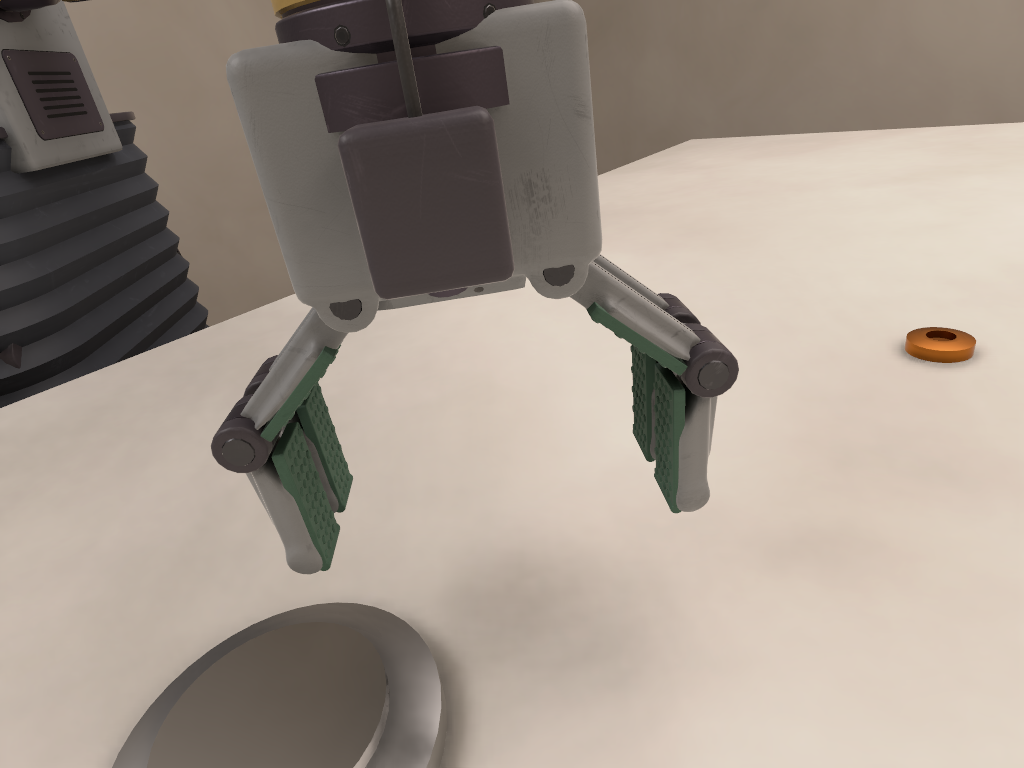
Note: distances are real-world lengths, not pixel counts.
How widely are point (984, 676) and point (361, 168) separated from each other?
240mm

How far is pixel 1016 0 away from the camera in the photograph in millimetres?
1493

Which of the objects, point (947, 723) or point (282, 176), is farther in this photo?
point (947, 723)

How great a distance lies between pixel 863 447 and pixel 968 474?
0.044m

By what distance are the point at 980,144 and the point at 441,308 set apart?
845mm

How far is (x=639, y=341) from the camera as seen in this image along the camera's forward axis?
6.79 inches

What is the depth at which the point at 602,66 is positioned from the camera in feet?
7.357

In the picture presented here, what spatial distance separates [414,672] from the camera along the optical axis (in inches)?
8.53

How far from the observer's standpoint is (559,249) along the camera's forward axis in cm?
15.6

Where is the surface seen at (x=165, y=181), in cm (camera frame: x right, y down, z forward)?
(-84.2, -49.2, 149.9)

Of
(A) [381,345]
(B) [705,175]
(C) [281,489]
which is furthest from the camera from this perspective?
(B) [705,175]

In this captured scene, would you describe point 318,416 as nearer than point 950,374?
Yes

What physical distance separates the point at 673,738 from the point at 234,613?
0.190m

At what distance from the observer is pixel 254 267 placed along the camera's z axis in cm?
170.8

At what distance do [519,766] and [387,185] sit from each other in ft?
0.581

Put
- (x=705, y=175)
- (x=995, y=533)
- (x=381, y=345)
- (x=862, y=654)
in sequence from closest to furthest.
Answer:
1. (x=862, y=654)
2. (x=995, y=533)
3. (x=381, y=345)
4. (x=705, y=175)

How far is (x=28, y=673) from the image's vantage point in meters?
0.258

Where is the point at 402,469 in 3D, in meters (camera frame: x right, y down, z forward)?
(-0.063, 0.049, 0.354)

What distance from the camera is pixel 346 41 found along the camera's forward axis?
13.0 cm

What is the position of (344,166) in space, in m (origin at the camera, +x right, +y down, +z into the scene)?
(-0.034, -0.044, 0.125)

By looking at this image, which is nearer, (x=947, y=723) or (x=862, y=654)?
(x=947, y=723)

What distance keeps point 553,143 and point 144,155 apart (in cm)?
90.2

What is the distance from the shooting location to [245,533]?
0.322 metres
